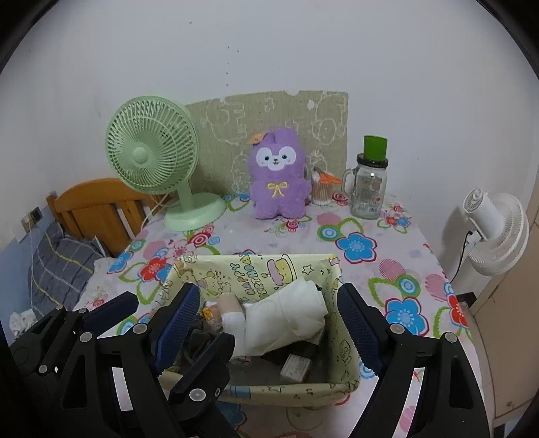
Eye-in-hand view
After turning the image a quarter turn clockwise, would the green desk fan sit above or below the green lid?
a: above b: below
a
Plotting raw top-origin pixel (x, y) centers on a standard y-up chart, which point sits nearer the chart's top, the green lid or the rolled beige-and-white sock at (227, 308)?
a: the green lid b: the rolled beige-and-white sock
b
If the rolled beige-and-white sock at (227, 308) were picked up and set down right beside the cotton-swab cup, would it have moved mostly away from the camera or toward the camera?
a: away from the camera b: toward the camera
a
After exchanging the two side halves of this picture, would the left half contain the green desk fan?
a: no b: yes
a
